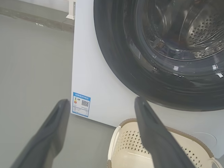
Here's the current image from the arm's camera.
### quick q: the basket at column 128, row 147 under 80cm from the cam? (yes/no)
Yes

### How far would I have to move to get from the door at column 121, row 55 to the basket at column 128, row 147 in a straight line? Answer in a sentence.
The Euclidean distance from the door at column 121, row 55 to the basket at column 128, row 147 measures 32.8cm.

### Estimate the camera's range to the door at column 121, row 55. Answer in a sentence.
The estimated depth of the door at column 121, row 55 from the camera is 41.8cm.

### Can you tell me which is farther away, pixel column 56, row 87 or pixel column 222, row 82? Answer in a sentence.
Measured from the camera, the farther of pixel column 56, row 87 and pixel column 222, row 82 is pixel column 56, row 87.

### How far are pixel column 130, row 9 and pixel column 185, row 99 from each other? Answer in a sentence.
Taking depth into account, pixel column 130, row 9 and pixel column 185, row 99 are 25.9cm apart.

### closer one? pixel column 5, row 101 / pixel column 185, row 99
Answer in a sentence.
In the depth comparison of pixel column 5, row 101 and pixel column 185, row 99, the closer one is pixel column 185, row 99.

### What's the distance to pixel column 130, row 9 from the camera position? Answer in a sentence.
From where the picture was taken, pixel column 130, row 9 is about 37.8cm away.

